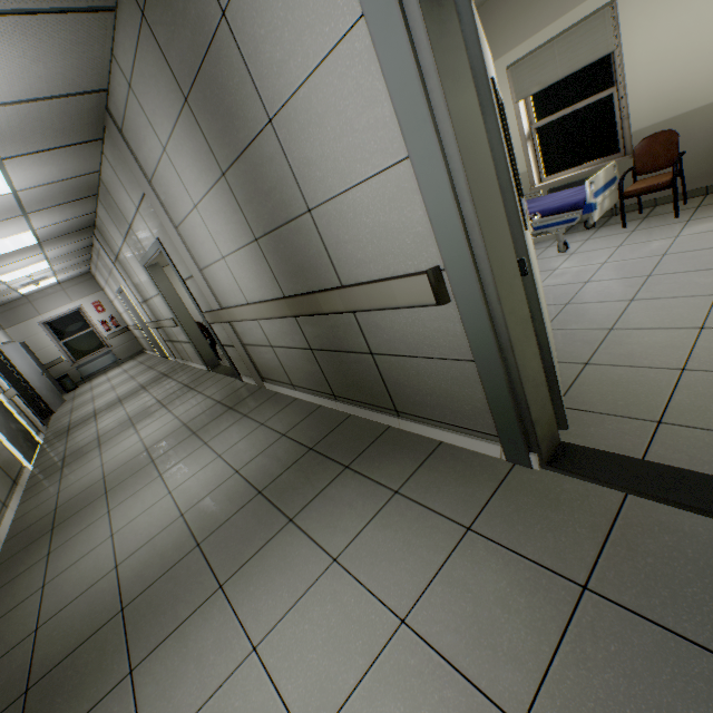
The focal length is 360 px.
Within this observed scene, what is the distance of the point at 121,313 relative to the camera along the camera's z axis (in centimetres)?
1255

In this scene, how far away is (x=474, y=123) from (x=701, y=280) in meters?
2.72

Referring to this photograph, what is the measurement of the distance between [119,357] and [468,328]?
15016 mm

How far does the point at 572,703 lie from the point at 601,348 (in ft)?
7.05

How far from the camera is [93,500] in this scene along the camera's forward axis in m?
3.70

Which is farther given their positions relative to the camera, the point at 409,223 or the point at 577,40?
the point at 577,40

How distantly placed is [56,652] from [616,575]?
2.94 meters

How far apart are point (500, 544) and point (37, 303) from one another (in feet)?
50.9

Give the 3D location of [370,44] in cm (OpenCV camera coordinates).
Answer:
(5, -116, 132)

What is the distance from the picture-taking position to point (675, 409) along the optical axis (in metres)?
1.84

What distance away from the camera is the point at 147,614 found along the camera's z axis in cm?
204

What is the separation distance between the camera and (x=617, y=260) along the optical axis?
377cm

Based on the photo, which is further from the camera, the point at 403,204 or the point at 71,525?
the point at 71,525

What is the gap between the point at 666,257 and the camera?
337 cm

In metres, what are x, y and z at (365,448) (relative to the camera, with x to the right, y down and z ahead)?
(0.07, 0.67, 2.61)

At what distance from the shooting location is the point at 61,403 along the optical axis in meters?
10.1

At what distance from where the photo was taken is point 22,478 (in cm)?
511

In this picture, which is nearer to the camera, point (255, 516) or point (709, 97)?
point (255, 516)

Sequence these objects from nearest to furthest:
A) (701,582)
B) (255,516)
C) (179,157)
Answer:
1. (701,582)
2. (255,516)
3. (179,157)

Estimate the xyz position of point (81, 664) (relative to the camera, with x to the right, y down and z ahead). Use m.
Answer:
(-1.48, 1.66, 1.92)

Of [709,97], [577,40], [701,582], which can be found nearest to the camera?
[701,582]

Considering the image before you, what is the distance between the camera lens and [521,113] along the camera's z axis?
5.38m

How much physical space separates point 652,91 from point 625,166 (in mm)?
822
